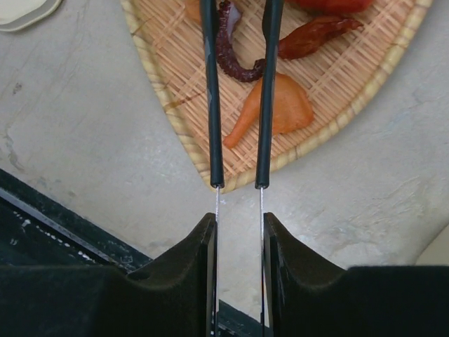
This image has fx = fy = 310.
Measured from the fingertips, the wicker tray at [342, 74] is fifteen centimetres away.
